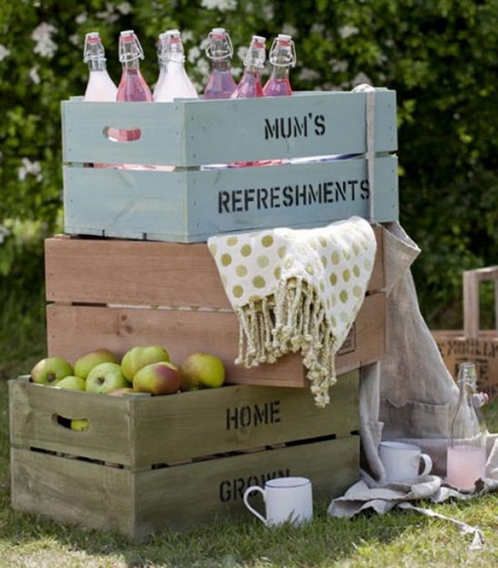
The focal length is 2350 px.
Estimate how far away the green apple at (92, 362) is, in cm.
662.9
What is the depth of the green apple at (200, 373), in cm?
637.9
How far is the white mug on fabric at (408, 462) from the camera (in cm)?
699.0
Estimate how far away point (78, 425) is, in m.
6.389
